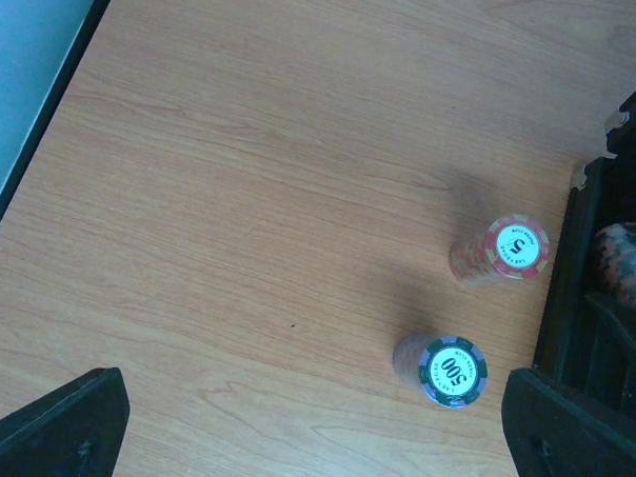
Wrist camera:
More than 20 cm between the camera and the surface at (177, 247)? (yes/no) yes
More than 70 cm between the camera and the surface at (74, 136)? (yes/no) no
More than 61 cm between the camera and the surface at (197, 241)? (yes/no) no
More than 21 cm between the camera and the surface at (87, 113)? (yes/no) yes
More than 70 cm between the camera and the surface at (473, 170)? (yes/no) no
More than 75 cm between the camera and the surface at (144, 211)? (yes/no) no
